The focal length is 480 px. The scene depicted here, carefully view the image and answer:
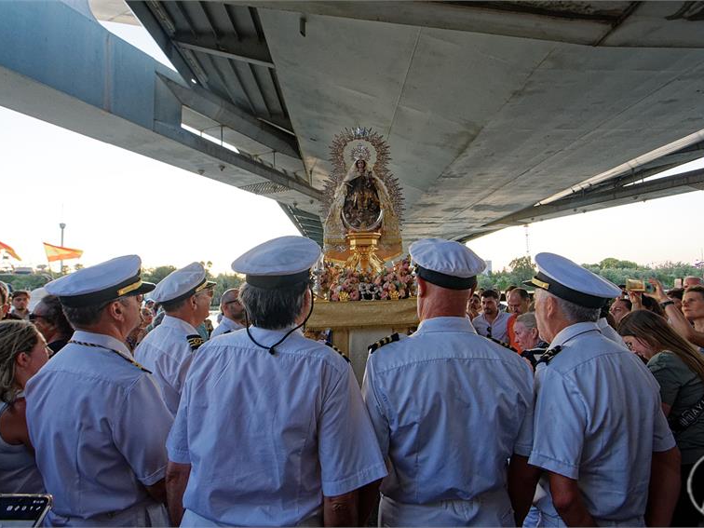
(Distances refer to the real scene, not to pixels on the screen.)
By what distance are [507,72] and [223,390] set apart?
565 centimetres

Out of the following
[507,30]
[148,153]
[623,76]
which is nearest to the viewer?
[507,30]

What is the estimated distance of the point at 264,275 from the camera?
1787 mm

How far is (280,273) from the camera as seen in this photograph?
1.79 metres

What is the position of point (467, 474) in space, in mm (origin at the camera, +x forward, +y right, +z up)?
(1785, 426, -779)

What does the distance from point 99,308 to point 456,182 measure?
1052 cm

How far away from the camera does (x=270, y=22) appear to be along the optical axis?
6344 mm

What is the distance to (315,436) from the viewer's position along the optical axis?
171 cm

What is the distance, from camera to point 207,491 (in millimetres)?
1672

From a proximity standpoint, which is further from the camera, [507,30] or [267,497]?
[507,30]

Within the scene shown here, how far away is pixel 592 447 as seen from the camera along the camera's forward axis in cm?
180

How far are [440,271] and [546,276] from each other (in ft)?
1.53

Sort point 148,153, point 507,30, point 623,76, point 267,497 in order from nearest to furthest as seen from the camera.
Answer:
point 267,497
point 507,30
point 623,76
point 148,153

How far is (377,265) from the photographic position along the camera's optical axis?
18.7ft

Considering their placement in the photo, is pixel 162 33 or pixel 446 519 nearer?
pixel 446 519

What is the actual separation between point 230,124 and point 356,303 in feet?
26.0

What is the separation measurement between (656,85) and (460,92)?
2.46 metres

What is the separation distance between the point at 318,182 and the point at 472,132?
7.54 meters

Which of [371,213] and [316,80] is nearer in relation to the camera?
[371,213]

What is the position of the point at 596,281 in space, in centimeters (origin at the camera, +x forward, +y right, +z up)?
(202, 103, -7)

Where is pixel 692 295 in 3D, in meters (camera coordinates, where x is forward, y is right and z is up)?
(3.50, 2.49, -0.23)

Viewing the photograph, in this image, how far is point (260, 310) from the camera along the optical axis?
1788 mm

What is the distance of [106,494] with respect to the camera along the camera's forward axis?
1.91 meters
